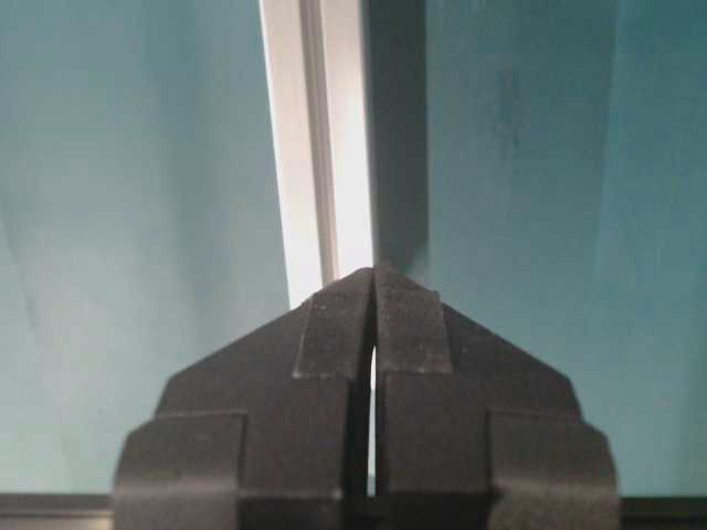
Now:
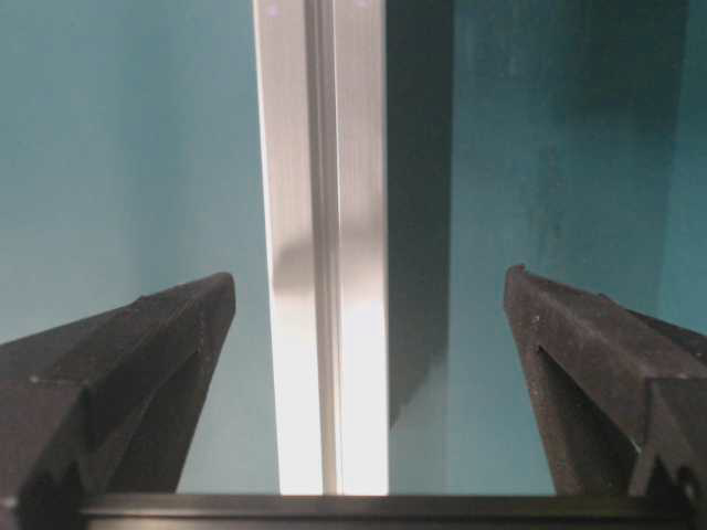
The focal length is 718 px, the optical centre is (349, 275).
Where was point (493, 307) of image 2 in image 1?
[464, 206]
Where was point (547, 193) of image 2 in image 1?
[507, 110]
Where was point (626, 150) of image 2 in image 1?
[572, 73]
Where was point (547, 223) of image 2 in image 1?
[507, 135]
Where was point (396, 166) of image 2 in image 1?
[381, 90]
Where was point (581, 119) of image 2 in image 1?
[534, 47]
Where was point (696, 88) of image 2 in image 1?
[630, 19]
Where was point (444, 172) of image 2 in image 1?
[422, 94]
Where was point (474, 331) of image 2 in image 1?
[449, 226]
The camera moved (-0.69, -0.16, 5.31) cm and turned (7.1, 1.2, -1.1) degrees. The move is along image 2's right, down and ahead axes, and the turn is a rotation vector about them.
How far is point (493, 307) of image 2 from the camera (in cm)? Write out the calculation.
Same point in image 1: (464, 206)
Lens distortion: small
Without the rotation = (464, 206) rotated by (-7.1, -1.2, 1.1) degrees = (449, 297)
Disparity in x = 449 - 493 = -44 px
Pixels from centre = 449 - 349 = 100 px
Depth = (focal length × move right - pixels from centre × move ahead) / disparity = (718 × (-0.69) - 100 × 5.31) / (-44) = (-495.42 - 531) / (-44) = -1026.42 / (-44) = 23.3 cm
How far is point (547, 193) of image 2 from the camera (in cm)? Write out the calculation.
Same point in image 1: (507, 110)
Lens distortion: small
Without the rotation = (507, 110) rotated by (-7.1, -1.2, 1.1) degrees = (491, 205)
Disparity in x = 491 - 547 = -56 px
Pixels from centre = 491 - 349 = 142 px
Depth = (focal length × move right - pixels from centre × move ahead) / disparity = (718 × (-0.69) - 142 × 5.31) / (-56) = (-495.42 - 754.02) / (-56) = -1249.44 / (-56) = 22.3 cm
